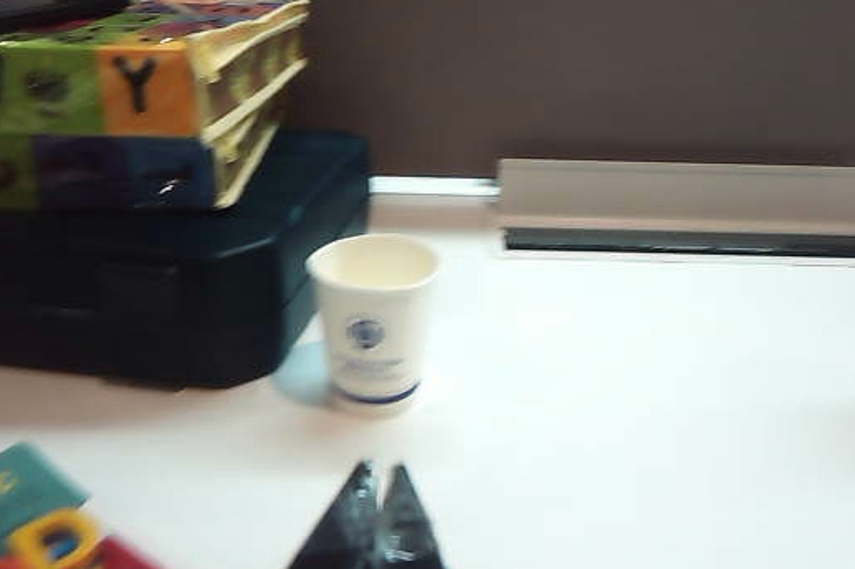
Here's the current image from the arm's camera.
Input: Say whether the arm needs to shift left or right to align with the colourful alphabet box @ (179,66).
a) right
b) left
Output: b
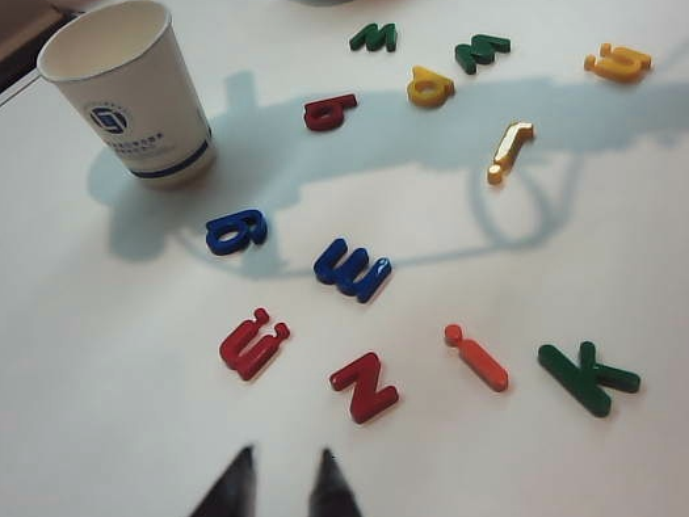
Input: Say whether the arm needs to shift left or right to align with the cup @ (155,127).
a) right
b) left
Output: b
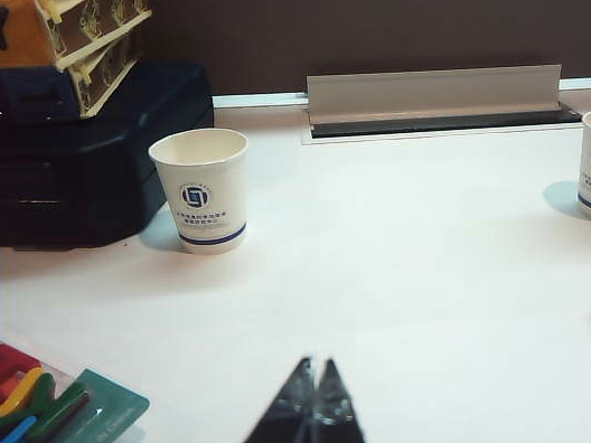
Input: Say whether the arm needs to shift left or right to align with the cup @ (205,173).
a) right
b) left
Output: b
